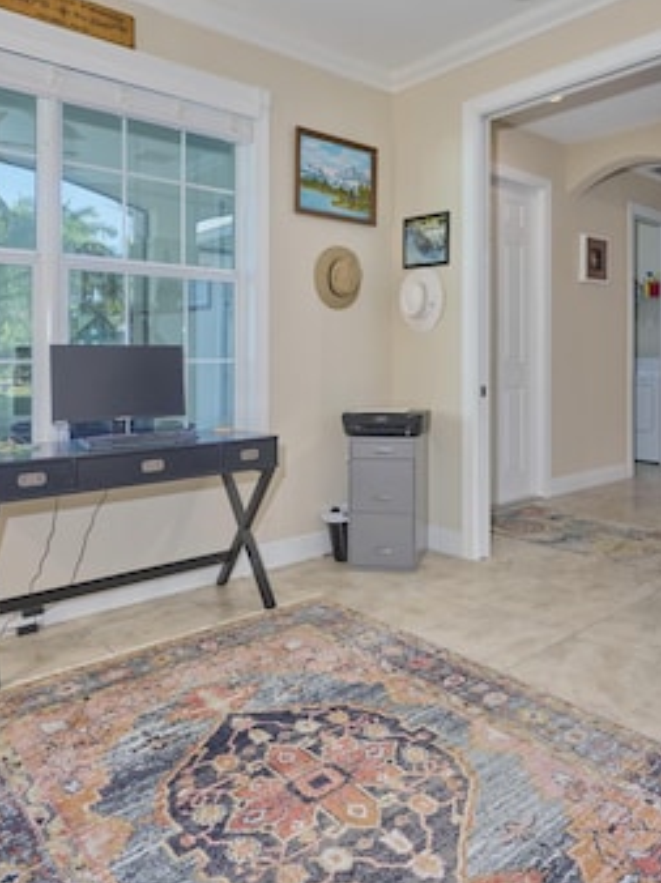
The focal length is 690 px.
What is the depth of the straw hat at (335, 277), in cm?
389.8
